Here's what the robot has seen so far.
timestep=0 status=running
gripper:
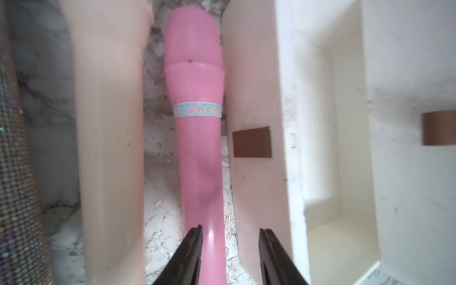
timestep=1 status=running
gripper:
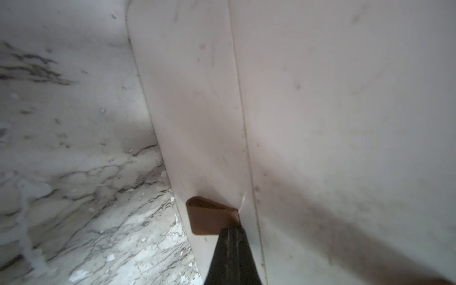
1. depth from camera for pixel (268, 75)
0.05 m
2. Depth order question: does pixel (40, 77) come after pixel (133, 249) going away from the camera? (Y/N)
N
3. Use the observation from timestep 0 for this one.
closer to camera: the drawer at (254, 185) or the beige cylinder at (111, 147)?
the beige cylinder
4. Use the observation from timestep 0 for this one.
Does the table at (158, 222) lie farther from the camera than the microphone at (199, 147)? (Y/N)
Y
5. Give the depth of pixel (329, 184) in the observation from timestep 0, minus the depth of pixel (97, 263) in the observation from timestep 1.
0.11 m
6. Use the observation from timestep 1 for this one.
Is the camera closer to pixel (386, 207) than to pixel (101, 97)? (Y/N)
Y
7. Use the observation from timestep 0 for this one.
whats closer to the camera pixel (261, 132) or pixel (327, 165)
pixel (261, 132)
